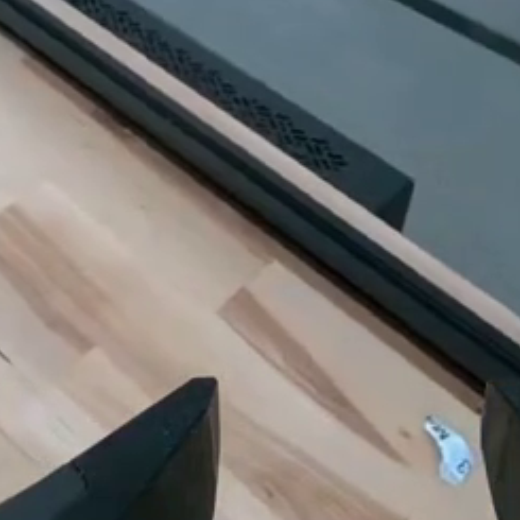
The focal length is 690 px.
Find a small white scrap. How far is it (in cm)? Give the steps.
Location: (451, 453)
Edge pixels: (441, 419), (462, 483)
Size in the image = sqrt((462 - 441)**2 + (483 - 419)**2) = 67 px
Actual size ~ 2.7 cm
Depth = focal length * actual size / size in the image = 690 * 2.7 / 67 = 27.8 cm
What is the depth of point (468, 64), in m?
1.631
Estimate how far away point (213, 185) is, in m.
0.350
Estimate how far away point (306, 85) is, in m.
1.574
